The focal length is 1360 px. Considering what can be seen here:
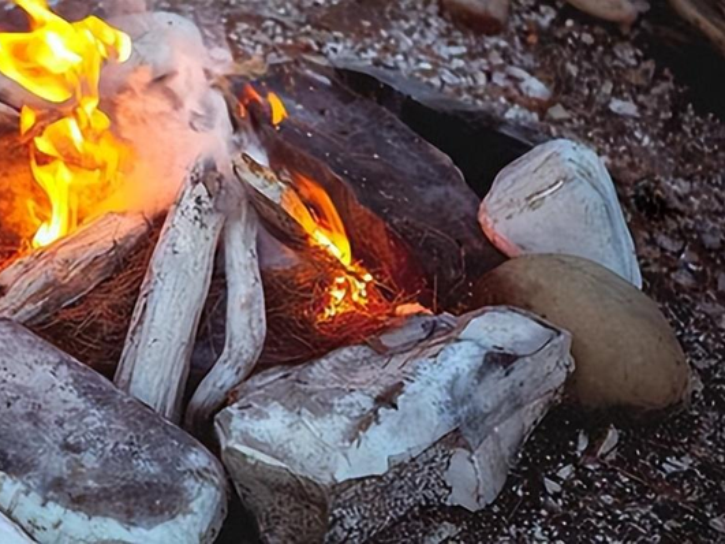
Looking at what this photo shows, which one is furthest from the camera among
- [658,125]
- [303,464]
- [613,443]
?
[658,125]

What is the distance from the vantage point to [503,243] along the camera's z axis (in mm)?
2767

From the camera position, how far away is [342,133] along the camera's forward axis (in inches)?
113

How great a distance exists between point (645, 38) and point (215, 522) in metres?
2.12

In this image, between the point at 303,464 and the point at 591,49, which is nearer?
the point at 303,464

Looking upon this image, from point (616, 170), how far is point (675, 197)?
16cm

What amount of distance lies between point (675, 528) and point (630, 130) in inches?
53.0

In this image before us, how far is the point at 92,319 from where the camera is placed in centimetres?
253

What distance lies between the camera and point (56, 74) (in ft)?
9.14

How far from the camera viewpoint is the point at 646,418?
2603mm

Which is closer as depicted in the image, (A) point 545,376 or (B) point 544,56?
(A) point 545,376

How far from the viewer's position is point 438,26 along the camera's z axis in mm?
3790

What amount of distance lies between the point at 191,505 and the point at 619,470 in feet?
2.88

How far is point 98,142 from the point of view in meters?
2.80

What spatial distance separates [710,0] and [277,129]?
1.37 m

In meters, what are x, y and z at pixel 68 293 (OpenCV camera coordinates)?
(-0.55, 0.04, 2.54)

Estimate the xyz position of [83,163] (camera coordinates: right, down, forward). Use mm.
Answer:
(-571, -222, 2778)

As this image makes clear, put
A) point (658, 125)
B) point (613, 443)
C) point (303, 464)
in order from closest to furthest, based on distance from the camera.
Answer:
1. point (303, 464)
2. point (613, 443)
3. point (658, 125)

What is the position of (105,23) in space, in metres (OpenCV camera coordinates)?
(-0.57, -0.55, 3.01)

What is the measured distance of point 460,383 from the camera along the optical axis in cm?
231

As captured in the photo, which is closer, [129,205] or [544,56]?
[129,205]

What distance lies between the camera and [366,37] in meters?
3.73

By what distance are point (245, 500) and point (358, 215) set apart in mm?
692
